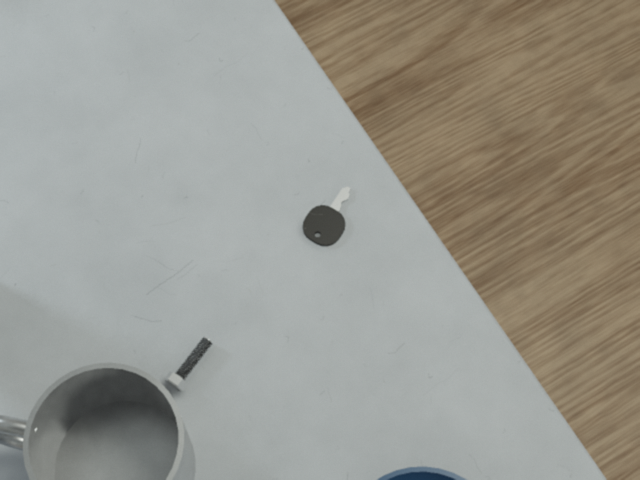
**How far off is the bolt at pixel (188,365) from whoever took this picture?**
75.0cm

**Camera-to-key at pixel (326,221) range?**
79.2cm

**What's the length of the vector from the bolt at pixel (188,365) to the key at pixel (326,221)?**
13.1cm

**how far away is the point at (319,244) from the camera in this shot**
78.8cm

**I'm trying to tell which is farther from the camera, the point at (78,371) or the point at (538,306).**
The point at (538,306)

**Report the depth value at the point at (547,190).**
151.3cm

